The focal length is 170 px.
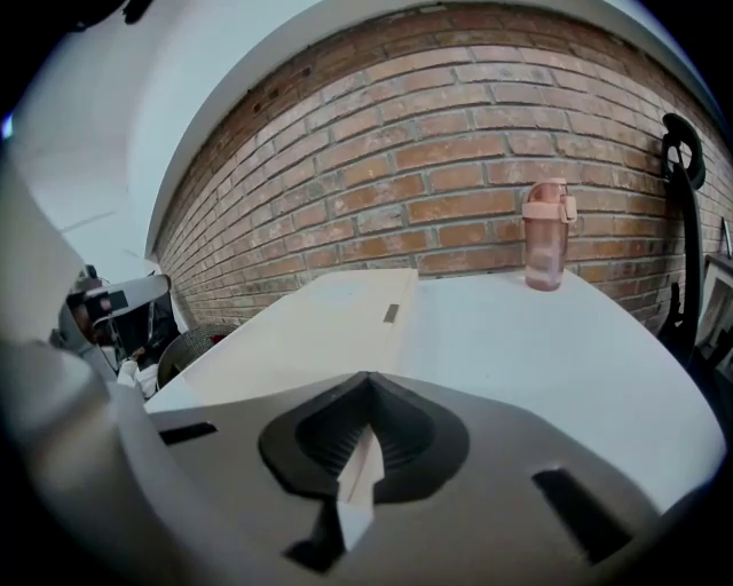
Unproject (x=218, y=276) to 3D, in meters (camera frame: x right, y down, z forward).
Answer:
(-0.765, -0.060, 0.703)

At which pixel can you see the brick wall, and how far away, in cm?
(458, 137), 25.3 cm

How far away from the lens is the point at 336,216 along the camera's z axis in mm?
406

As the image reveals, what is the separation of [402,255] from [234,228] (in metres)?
0.628

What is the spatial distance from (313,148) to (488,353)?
535mm

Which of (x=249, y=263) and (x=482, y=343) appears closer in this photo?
(x=482, y=343)

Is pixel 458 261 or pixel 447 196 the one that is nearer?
pixel 447 196

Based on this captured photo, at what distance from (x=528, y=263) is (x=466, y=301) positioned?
143 millimetres

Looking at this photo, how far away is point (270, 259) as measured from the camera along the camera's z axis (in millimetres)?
534

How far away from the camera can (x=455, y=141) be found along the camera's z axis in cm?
25.8

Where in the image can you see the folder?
[332,307]

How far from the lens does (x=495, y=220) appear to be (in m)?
0.297

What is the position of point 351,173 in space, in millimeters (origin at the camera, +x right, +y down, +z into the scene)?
(-43, -263, 350)

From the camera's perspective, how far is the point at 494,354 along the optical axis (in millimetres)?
166

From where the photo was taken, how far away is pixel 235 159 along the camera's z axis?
41.5 centimetres

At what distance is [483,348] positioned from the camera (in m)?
0.179

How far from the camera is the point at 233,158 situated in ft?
1.365

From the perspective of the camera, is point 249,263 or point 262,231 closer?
point 262,231

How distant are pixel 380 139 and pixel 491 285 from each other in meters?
0.382
